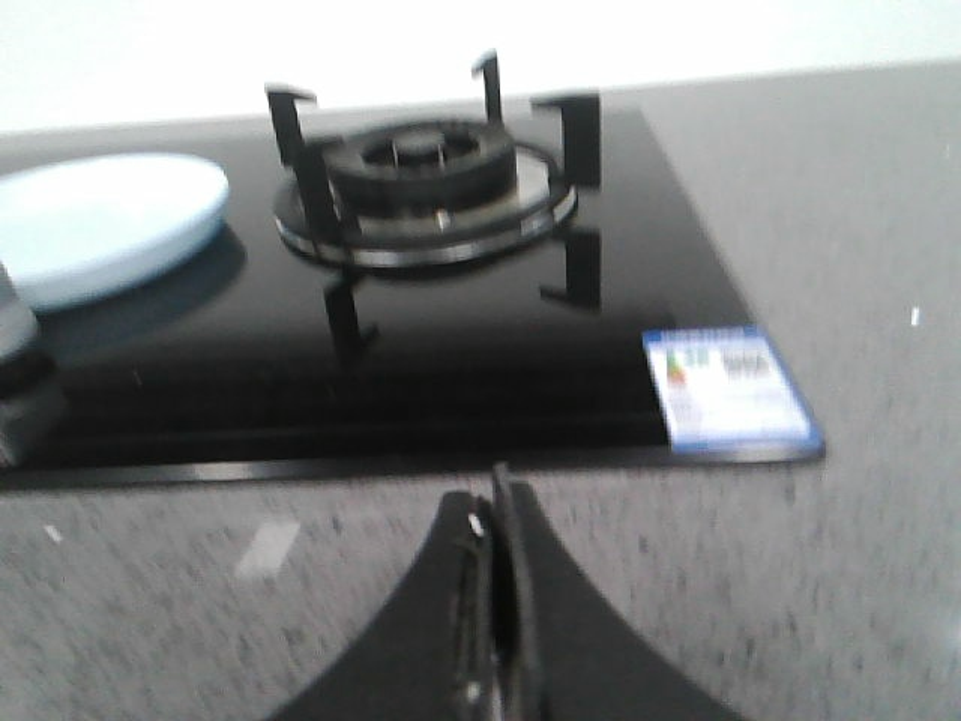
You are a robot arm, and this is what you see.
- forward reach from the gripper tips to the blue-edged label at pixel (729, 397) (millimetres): 135
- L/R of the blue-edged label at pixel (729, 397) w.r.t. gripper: right
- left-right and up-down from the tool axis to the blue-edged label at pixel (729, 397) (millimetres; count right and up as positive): (83, -36)
